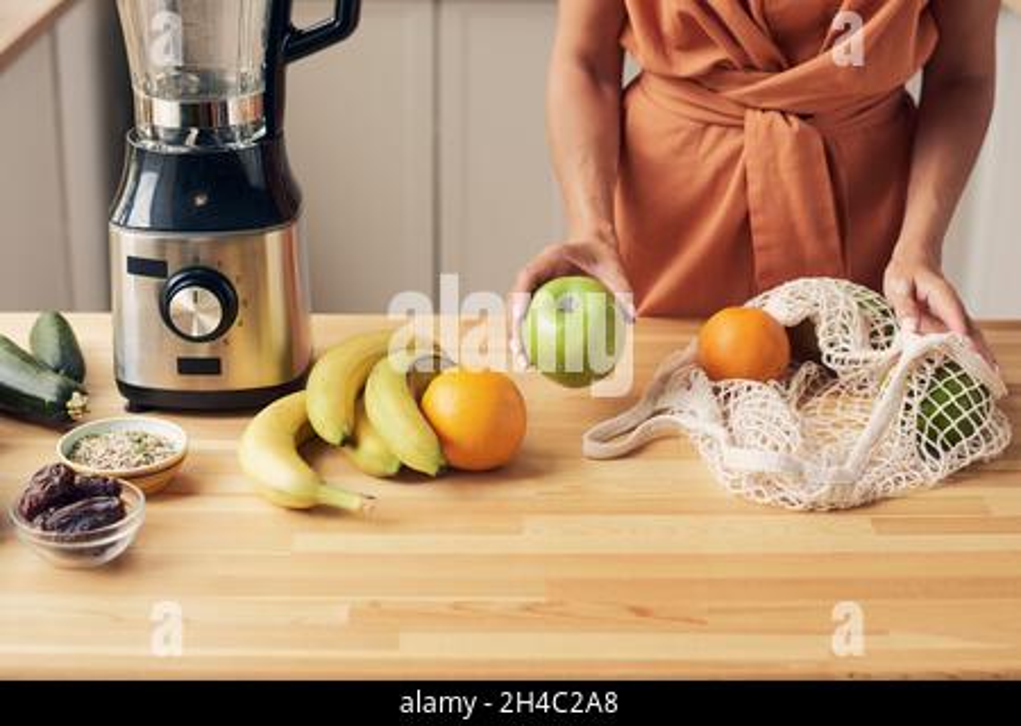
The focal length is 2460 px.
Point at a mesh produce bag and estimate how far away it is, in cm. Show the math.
Pixel: (829, 407)
Edge pixels: (584, 439), (1001, 393)
Span in the image = √((1001 − 584)² + (439 − 393)²) = 420 px
True span ≈ 31.6 cm
Depth = focal length × true span / span in the image = 2460 × 31.6 / 420 = 185.1 cm
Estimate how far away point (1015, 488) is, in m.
1.822
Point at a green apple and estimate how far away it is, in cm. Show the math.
Pixel: (575, 332)
Edge pixels: (568, 277), (579, 386)
Span in the image = √((579 − 568)² + (386 − 277)²) = 110 px
True span ≈ 8.4 cm
Depth = focal length × true span / span in the image = 2460 × 8.4 / 110 = 187.9 cm
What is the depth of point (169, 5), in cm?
199.1
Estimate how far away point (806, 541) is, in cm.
173.9
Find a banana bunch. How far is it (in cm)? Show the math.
Pixel: (346, 420)
Edge pixels: (252, 482), (450, 361)
Span in the image = √((450 − 252)² + (482 − 361)²) = 232 px
True span ≈ 17.2 cm
Depth = focal length × true span / span in the image = 2460 × 17.2 / 232 = 182.4 cm
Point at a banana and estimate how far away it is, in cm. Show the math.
Pixel: (287, 461)
Edge pixels: (255, 418), (352, 511)
Span in the image = √((352 − 255)² + (511 − 418)²) = 134 px
True span ≈ 9.8 cm
Depth = focal length × true span / span in the image = 2460 × 9.8 / 134 = 179.9 cm
